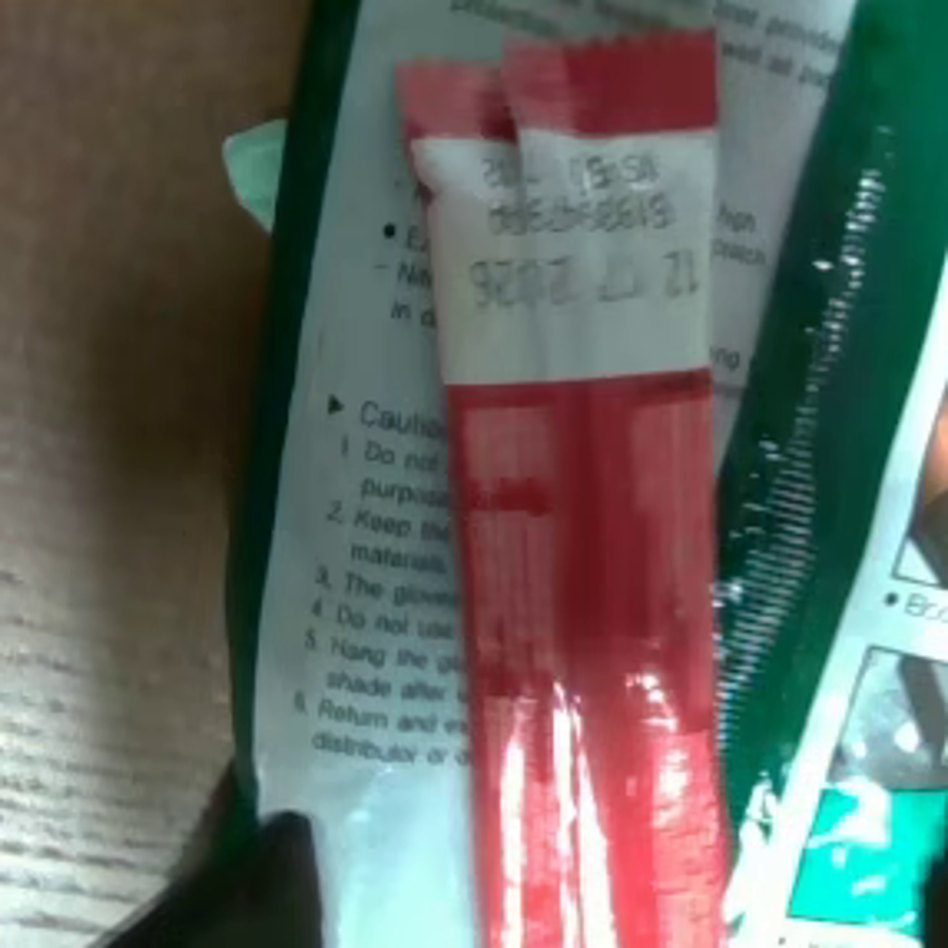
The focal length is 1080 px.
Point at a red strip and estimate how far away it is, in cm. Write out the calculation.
Position in the image: (624, 87)
Opposite edges: (509, 91), (717, 80)
Size in the image = √((717 - 509)² + (91 - 80)²) = 208 px
Actual size ≈ 2.2 cm
Depth = focal length · actual size / size in the image = 1080 · 2.2 / 208 = 11.4 cm
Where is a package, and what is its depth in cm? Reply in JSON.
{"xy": [558, 144], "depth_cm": 10.5}
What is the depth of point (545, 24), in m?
0.106
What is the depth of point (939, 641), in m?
0.133
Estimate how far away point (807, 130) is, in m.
0.115
